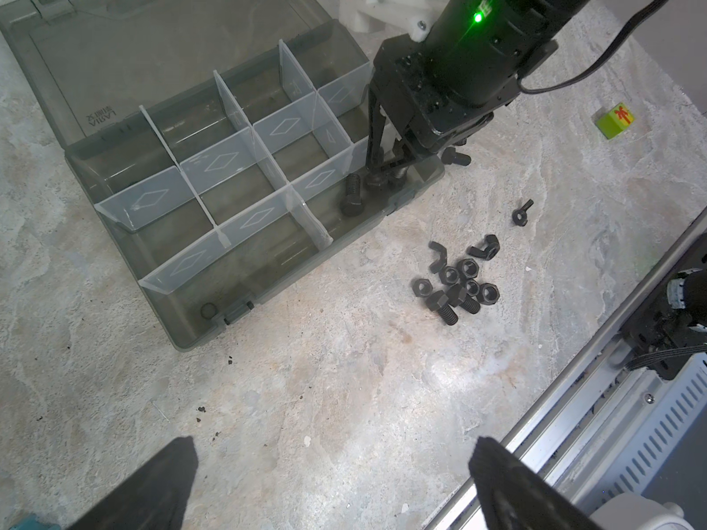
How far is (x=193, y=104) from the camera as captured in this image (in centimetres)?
29.2

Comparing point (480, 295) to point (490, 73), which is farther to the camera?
point (480, 295)

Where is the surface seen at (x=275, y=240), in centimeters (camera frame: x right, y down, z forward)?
(-8.3, -2.3, 30.8)

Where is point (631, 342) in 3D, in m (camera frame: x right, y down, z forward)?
(0.318, 0.084, 0.356)

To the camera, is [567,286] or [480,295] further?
[567,286]

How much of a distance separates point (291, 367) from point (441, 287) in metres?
0.180

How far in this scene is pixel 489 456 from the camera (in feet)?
0.274

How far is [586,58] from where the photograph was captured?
45.5cm

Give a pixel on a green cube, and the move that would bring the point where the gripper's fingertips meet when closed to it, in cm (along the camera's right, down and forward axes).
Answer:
[615, 120], offset (34.4, -22.9, 32.1)

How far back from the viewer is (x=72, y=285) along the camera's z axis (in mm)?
262

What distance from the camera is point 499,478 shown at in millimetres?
77

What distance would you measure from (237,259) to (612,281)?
1.446 ft

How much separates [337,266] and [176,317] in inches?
6.33

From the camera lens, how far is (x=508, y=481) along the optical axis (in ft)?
0.242

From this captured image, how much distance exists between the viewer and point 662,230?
0.411m

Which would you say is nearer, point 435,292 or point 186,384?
point 186,384

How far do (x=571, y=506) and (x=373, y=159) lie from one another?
0.262 meters

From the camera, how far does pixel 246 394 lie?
270 millimetres
